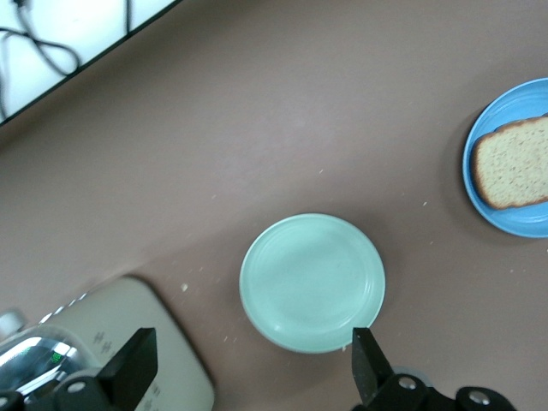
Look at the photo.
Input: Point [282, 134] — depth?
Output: 457 millimetres
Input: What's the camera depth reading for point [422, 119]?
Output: 440 millimetres
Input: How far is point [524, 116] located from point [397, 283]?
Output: 273 millimetres
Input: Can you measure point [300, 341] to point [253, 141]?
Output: 292 millimetres
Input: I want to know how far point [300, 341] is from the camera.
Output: 478 millimetres
